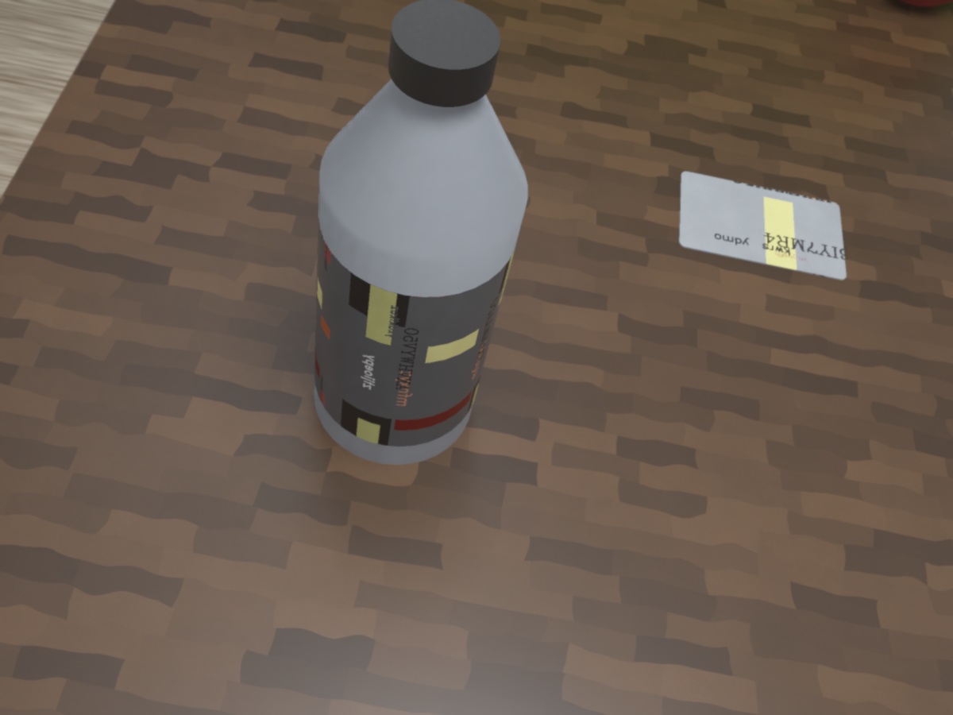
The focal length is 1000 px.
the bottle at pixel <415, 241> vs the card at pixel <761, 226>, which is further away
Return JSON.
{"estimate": "card"}
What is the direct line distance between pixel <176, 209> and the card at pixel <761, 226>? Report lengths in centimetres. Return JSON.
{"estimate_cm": 28.9}
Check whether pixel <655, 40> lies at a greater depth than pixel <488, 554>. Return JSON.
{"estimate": true}
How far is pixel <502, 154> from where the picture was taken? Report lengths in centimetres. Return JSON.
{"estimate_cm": 30.2}
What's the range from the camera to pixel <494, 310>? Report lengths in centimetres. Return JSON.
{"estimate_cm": 34.9}
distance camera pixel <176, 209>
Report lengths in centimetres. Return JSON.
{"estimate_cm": 46.4}
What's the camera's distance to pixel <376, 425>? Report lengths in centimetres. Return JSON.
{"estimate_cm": 38.1}
